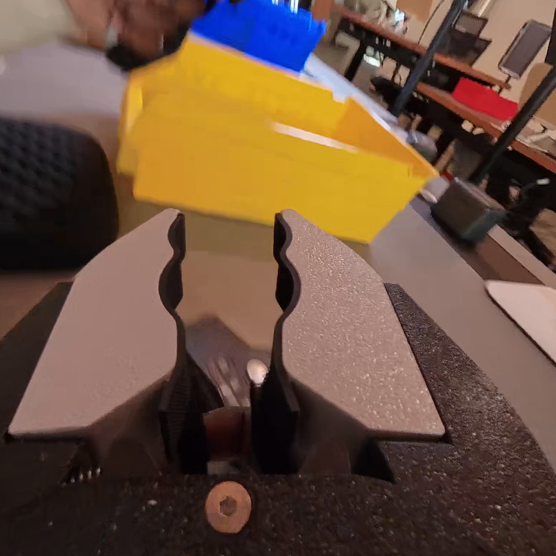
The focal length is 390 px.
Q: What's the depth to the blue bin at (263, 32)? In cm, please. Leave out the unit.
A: 77.1
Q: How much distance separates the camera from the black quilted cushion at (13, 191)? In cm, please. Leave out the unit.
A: 24.4
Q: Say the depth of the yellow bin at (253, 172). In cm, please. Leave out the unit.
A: 33.5
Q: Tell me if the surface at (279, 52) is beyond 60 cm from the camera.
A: Yes.
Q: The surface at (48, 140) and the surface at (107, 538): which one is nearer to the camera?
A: surface at (107, 538)
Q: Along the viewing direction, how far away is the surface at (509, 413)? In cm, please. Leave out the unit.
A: 7.4
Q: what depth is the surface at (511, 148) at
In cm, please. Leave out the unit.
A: 181.6
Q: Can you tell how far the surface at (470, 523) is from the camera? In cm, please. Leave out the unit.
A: 6.0
